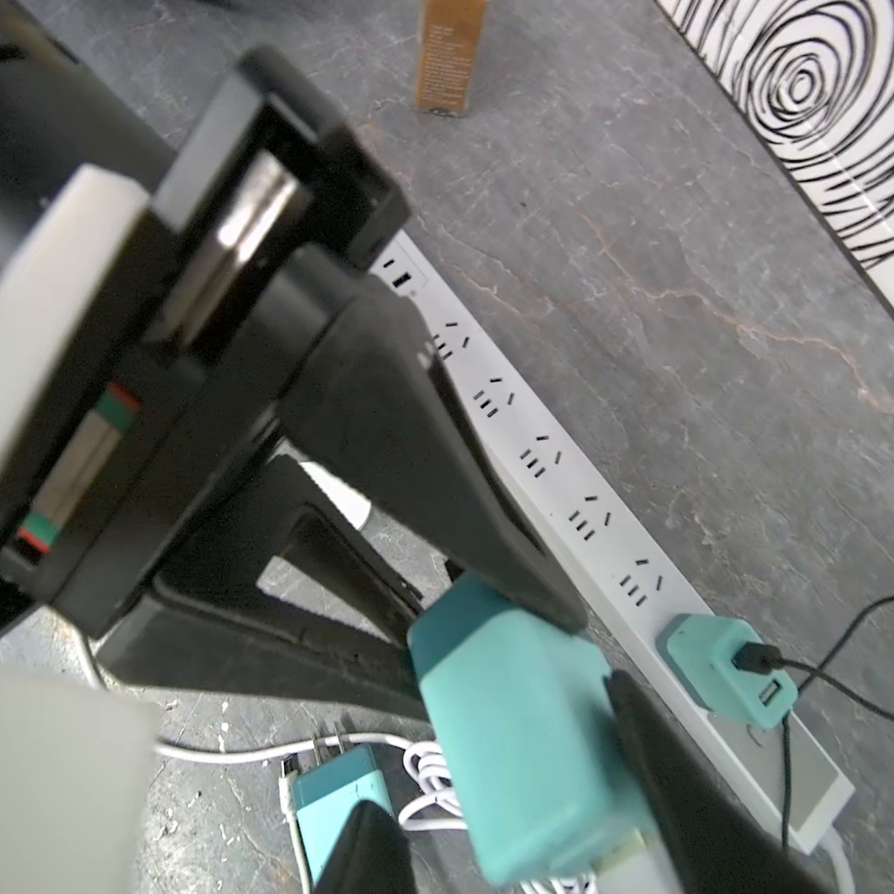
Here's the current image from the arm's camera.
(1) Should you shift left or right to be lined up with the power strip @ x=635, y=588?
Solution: Right
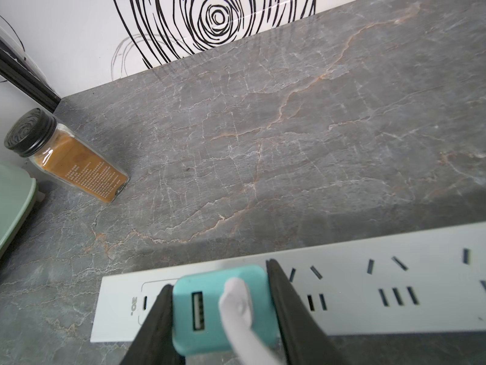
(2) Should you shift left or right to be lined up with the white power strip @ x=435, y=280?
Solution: Right
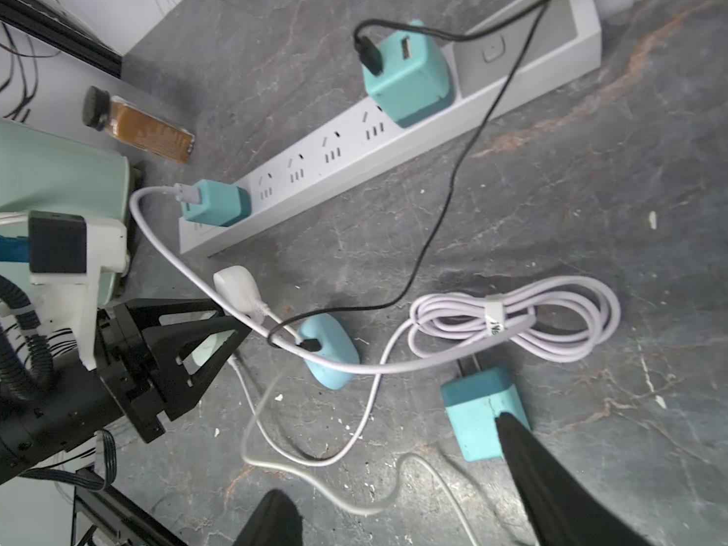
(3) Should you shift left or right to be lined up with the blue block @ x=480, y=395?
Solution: Right
